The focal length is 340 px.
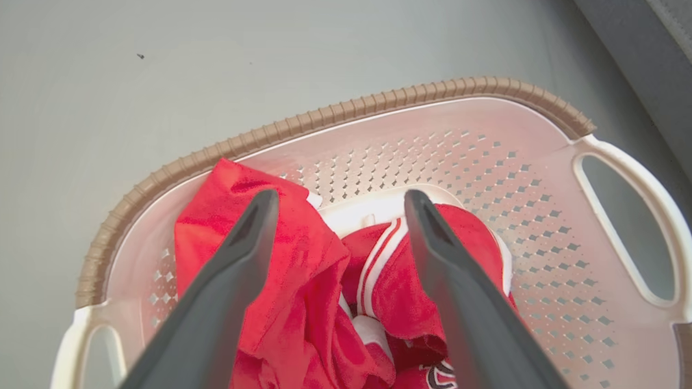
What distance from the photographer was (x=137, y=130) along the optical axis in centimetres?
34.6

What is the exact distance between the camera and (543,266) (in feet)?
0.857

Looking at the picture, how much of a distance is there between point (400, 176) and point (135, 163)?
26.7 centimetres

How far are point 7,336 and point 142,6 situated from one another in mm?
370

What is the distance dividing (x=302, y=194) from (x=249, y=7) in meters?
0.302

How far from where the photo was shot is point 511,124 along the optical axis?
0.731 ft

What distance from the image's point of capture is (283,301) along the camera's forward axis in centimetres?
18.1

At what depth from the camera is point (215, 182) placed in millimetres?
180

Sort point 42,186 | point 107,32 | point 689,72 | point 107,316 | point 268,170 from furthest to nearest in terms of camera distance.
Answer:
point 107,32 → point 42,186 → point 689,72 → point 268,170 → point 107,316

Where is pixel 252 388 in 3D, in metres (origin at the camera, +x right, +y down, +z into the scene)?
(-0.049, 0.103, 0.181)

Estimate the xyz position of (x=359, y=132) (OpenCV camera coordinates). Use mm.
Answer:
(9, -40, 213)

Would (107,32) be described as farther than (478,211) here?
Yes

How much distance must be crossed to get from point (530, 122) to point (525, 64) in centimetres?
24.0

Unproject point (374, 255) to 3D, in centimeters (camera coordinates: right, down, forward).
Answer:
(2.0, 4.2, 23.1)

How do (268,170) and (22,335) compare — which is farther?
(22,335)

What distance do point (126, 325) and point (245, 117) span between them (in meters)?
0.238

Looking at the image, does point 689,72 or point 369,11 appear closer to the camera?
point 689,72

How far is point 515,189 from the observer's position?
25.7cm

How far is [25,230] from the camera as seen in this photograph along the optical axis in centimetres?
31.5

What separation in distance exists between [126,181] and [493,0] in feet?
1.617

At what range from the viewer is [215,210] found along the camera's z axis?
189mm

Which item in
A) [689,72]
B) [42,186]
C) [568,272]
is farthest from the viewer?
[42,186]

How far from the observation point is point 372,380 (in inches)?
8.69
